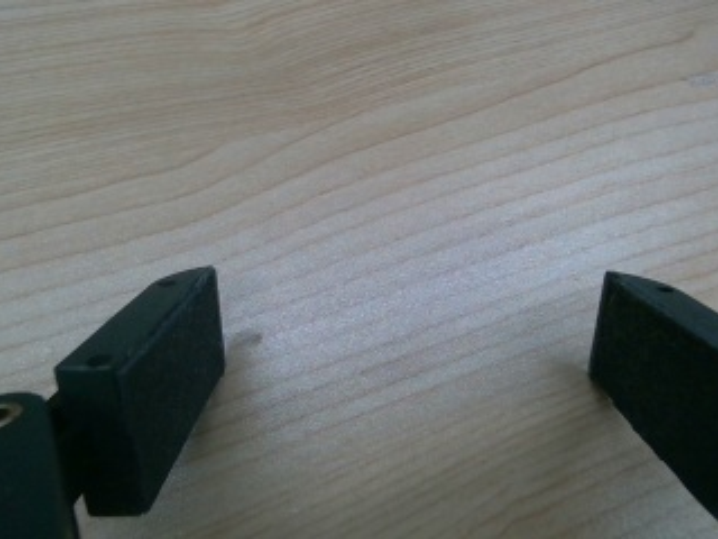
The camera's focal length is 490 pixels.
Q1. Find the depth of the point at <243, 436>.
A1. 9.6 cm.

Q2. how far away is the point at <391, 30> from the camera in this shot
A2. 16.7 cm, roughly.

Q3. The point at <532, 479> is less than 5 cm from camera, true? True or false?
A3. false

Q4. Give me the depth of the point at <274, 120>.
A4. Roughly 14.5 cm from the viewpoint.

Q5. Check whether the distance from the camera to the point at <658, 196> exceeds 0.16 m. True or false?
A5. false

